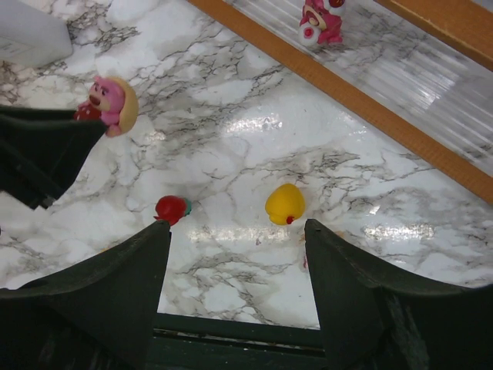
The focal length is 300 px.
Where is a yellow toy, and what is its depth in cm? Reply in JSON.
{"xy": [285, 204], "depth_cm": 30.5}
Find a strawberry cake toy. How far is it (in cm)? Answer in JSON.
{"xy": [112, 103], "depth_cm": 30.1}
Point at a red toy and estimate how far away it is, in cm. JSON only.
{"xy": [172, 207], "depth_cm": 34.8}
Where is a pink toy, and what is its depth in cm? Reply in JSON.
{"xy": [320, 23], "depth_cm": 26.5}
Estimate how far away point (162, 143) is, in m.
0.39
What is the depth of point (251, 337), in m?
0.40
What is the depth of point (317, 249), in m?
0.12
